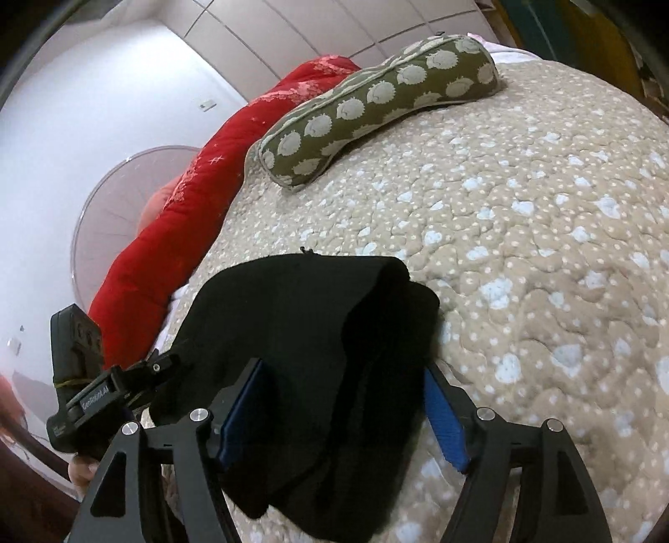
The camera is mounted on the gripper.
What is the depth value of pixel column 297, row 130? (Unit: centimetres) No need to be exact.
31 centimetres.

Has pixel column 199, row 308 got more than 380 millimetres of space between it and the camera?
Nope.

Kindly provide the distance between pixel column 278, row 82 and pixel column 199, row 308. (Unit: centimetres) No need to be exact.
237 centimetres.

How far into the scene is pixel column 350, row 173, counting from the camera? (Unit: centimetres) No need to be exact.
29 centimetres.

